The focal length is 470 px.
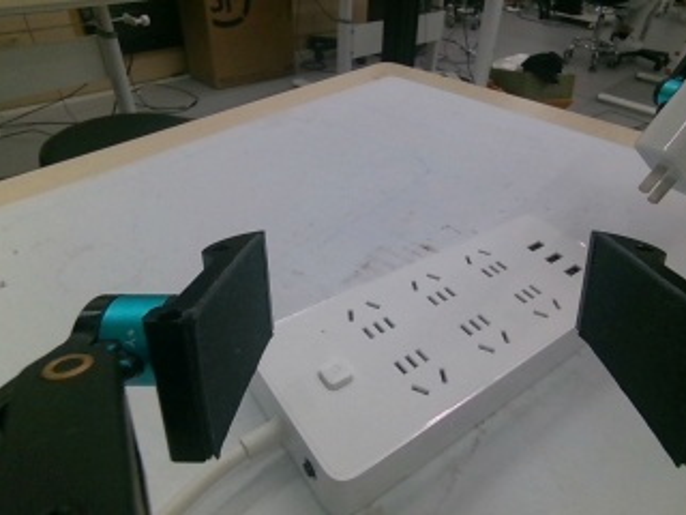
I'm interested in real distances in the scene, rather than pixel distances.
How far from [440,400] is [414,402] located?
0.01 meters

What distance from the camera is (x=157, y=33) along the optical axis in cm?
245.3

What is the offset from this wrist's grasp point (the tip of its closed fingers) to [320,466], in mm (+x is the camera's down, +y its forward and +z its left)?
(76, 64, 28)

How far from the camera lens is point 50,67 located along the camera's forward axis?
1.60 m

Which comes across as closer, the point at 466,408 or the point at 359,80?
the point at 466,408

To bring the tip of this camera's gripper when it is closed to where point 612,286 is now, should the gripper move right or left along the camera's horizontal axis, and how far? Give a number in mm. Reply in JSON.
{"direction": "right", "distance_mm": 37}

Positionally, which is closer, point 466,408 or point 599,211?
point 466,408

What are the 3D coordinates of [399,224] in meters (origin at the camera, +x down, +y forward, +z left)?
(-0.025, 0.353, -0.044)

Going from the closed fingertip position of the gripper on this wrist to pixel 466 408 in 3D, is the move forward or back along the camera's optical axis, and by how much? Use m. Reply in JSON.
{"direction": "forward", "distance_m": 0.089}

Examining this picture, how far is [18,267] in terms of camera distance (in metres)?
0.31

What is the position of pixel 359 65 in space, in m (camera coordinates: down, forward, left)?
(-0.967, 2.343, -0.085)

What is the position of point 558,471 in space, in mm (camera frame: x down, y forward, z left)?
(96, 200, -97)

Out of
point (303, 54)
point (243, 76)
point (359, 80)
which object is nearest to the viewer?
point (359, 80)

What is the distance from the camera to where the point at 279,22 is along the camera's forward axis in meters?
2.56

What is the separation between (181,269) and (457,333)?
18.2 centimetres

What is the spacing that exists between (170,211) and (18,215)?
0.340ft

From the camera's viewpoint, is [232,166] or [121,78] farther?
[121,78]

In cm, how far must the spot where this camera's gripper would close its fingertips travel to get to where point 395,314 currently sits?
12.8

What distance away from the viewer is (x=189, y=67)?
259.3 cm

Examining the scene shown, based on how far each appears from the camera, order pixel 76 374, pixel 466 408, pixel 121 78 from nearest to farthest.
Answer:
pixel 76 374 → pixel 466 408 → pixel 121 78

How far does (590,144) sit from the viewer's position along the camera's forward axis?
0.48 m

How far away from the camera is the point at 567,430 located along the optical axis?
21.6 centimetres

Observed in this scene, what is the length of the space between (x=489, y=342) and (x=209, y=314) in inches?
6.86

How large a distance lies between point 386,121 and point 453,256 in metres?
0.28

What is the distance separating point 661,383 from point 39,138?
2.28m

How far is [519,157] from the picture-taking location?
17.85 inches

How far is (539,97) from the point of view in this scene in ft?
7.10
